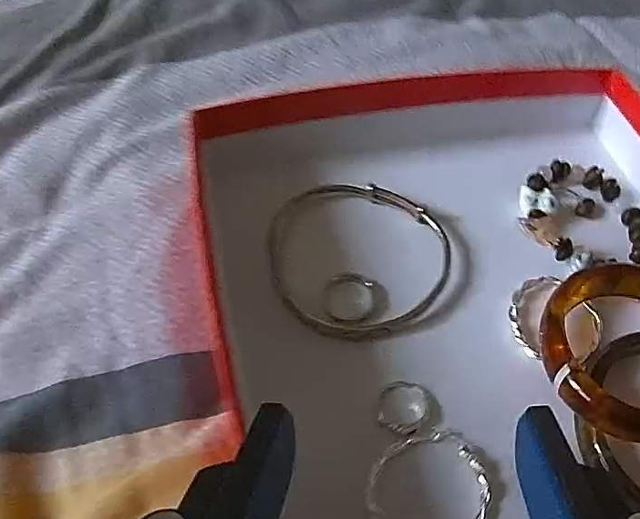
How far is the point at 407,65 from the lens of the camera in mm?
291

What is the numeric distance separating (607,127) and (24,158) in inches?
11.62

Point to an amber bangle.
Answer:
[635,352]

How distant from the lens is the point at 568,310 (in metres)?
0.190

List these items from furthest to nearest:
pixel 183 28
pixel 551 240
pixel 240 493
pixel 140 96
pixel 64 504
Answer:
1. pixel 183 28
2. pixel 140 96
3. pixel 551 240
4. pixel 64 504
5. pixel 240 493

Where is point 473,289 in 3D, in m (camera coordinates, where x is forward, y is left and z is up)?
(0.210, -0.059, -0.011)

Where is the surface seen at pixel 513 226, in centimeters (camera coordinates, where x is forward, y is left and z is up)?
(22.7, -8.1, 1.4)

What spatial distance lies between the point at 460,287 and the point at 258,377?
0.275ft

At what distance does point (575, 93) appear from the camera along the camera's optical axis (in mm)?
248

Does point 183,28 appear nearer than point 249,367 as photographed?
No

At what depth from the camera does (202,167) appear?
8.50 inches

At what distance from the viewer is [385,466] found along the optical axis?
17.0 centimetres

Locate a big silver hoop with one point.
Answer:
[360, 255]

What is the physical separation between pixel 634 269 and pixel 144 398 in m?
0.191

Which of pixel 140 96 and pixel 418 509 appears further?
pixel 140 96

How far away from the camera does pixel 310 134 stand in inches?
9.21

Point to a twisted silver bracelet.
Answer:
(432, 496)

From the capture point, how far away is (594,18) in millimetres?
350

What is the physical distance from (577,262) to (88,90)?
26.1 cm

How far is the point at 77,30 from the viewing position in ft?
1.069
